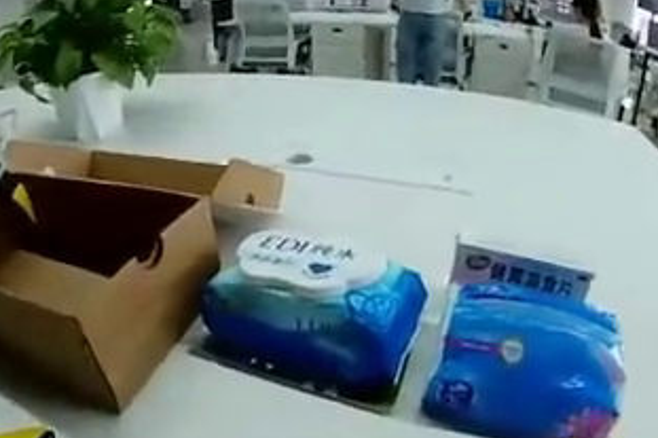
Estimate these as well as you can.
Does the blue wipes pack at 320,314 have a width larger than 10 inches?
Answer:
nope
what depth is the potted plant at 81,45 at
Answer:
25.9 inches
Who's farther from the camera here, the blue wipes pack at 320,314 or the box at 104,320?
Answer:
the blue wipes pack
